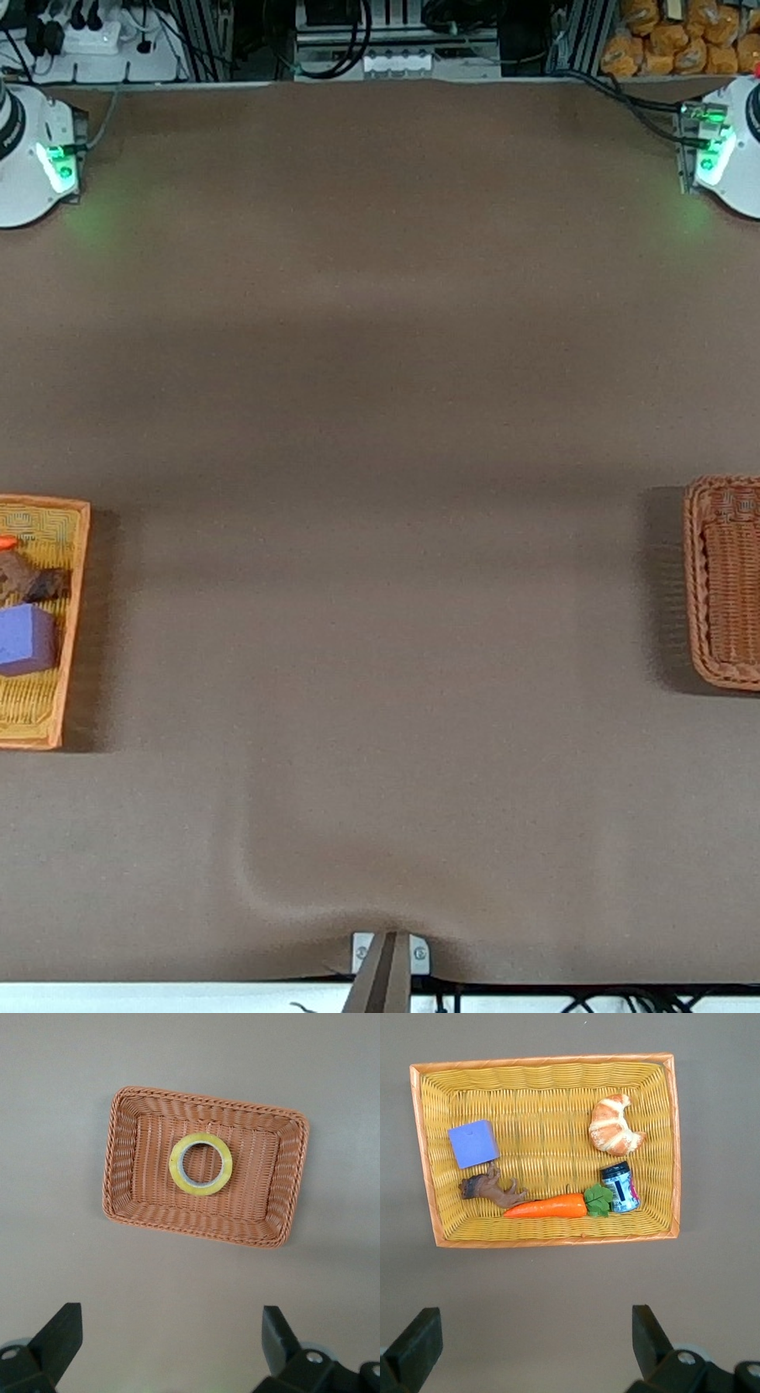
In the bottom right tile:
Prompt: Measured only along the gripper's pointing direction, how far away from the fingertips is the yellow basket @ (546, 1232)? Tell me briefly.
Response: Roughly 14.4 inches ahead of the tips.

